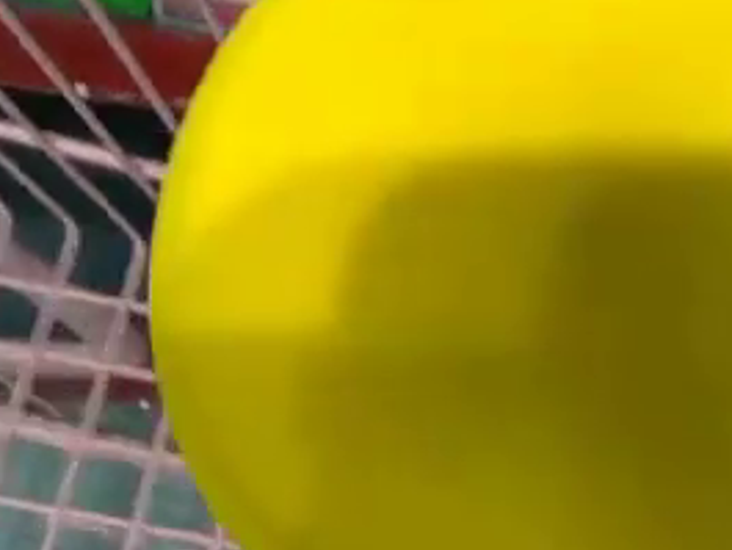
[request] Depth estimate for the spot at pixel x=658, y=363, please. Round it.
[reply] 0.06 meters
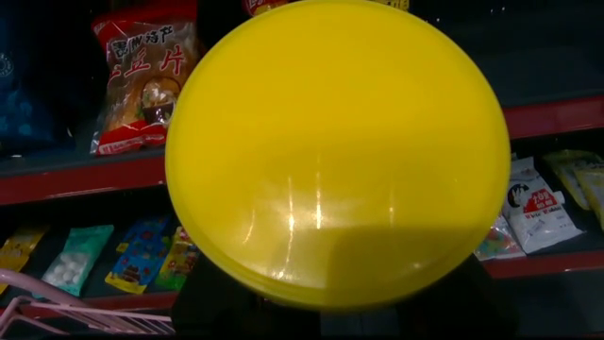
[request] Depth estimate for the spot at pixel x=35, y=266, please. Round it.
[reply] 1.01 meters
